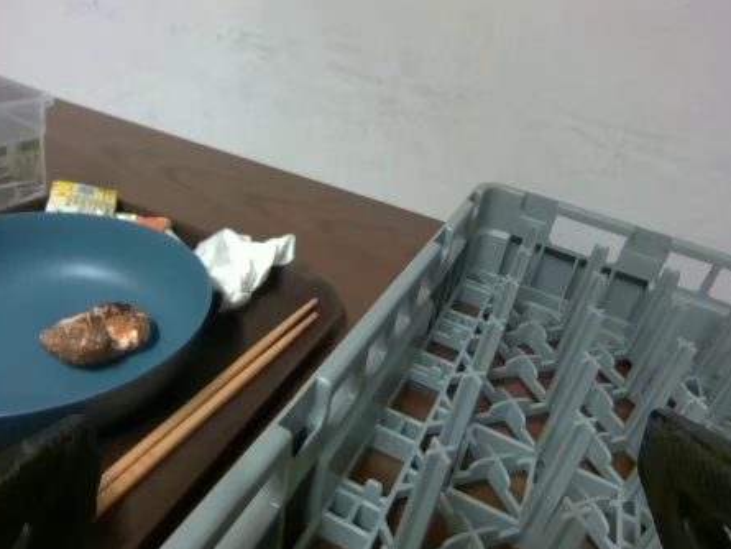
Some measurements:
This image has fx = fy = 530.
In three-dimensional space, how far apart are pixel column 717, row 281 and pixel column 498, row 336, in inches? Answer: Around 8.7 inches, point to point.
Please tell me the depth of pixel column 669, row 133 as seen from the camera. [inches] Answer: It's about 20.1 inches away.
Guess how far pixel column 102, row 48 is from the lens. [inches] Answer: I'd estimate 27.8 inches.
